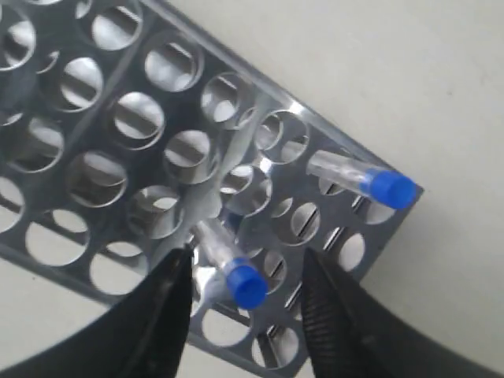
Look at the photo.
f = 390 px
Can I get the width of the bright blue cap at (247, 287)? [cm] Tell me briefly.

The real width of the bright blue cap at (247, 287) is roughly 1.5 cm.

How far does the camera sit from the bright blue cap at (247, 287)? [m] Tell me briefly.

The z-distance from the camera to the bright blue cap at (247, 287) is 0.130 m.

